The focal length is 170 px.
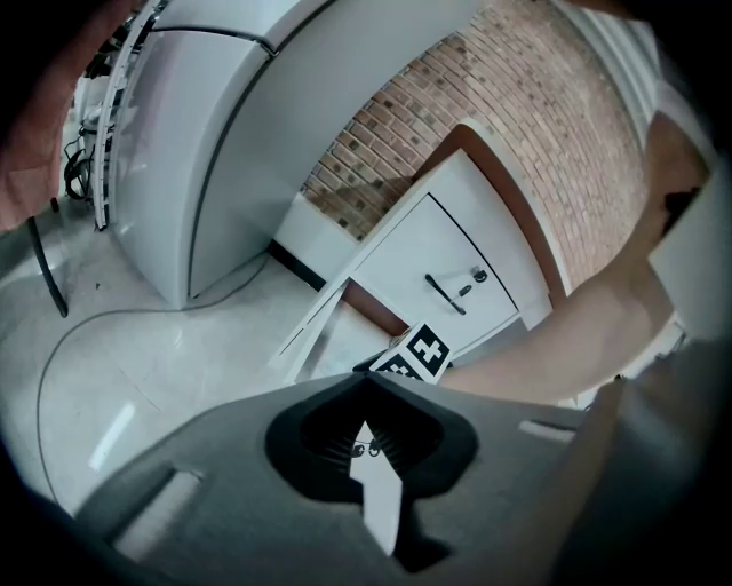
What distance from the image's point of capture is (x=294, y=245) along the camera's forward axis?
2.662 ft

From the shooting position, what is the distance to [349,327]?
17.64 inches

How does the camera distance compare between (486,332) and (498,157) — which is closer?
(498,157)

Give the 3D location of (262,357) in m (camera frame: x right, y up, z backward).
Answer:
(-0.354, -0.229, -0.522)

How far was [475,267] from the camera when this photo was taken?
264 millimetres

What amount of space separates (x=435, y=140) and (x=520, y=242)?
0.631m

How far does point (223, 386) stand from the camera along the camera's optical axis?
38.4 centimetres

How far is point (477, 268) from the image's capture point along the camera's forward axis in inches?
10.41

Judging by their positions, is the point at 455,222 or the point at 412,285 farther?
the point at 412,285

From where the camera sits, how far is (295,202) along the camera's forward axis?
0.715m

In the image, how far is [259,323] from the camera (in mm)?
590

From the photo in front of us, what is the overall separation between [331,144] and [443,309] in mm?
787

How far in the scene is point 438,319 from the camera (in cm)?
32.9

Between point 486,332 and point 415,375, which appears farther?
point 486,332

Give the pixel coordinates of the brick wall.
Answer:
[479,103]

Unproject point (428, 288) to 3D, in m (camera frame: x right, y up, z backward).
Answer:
(0.113, 0.004, -0.299)

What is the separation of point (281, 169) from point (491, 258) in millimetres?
602

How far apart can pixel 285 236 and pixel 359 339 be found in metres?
0.653
